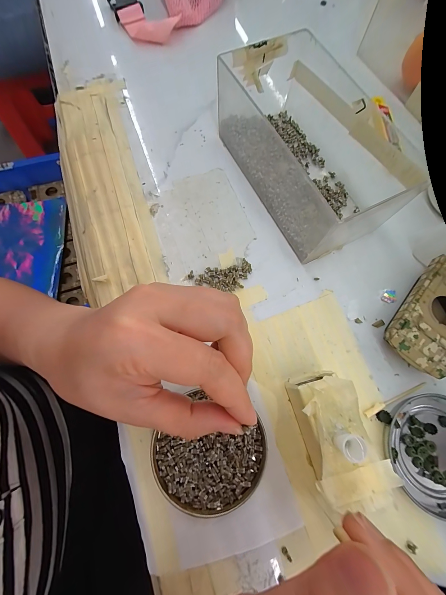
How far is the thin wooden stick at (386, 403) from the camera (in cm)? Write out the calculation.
Opposite edges: (365, 416), (424, 382)
Physical size: about 5.4 cm
Size in pixels = sqrt((424 - 365)^2 + (416 - 382)^2) = 68 px
Focal length: about 250 px
Distance from the camera = focal length * physical size / size in pixels = 250 * 5.4 / 68 = 19.9 cm
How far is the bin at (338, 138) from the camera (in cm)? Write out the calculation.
Opposite edges: (252, 43), (374, 230)
Physical size: about 20.2 cm
Size in pixels = sqrt((374 - 252)^2 + (230 - 43)^2) = 223 px
Distance from the camera = focal length * physical size / size in pixels = 250 * 20.2 / 223 = 22.6 cm
